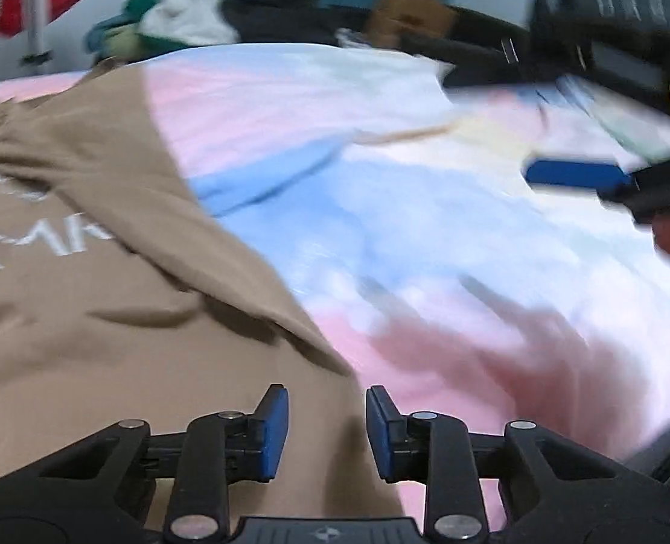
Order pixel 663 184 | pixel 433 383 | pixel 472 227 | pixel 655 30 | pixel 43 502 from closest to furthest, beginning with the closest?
pixel 43 502 → pixel 655 30 → pixel 663 184 → pixel 433 383 → pixel 472 227

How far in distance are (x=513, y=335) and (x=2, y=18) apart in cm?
144.8

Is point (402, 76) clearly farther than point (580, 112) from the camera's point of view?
No

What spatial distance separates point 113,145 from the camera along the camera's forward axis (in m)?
0.361

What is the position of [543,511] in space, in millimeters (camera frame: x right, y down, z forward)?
(34, 38, 60)

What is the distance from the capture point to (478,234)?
37.3 cm

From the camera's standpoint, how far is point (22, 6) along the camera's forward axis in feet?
2.879

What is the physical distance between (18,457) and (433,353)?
227 millimetres

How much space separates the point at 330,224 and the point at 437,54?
1138 mm

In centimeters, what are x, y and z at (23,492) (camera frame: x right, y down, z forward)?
(-5.4, 3.8, 5.7)

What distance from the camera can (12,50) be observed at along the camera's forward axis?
1098mm

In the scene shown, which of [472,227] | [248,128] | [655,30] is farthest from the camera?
[248,128]

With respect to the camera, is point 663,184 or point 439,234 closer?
point 663,184

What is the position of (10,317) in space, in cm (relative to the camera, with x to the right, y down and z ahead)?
(-17.8, 2.3, 19.8)

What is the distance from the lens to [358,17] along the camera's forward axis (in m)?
1.740

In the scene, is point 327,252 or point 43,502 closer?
point 43,502

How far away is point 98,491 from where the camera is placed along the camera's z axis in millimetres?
62

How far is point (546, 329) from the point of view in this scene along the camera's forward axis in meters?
0.302

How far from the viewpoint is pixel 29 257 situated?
23.3 cm

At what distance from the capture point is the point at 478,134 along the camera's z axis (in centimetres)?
58.7

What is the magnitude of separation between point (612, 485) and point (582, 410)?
0.755ft

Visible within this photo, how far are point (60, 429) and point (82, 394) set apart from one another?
2.1 centimetres

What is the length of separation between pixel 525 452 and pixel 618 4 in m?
0.154
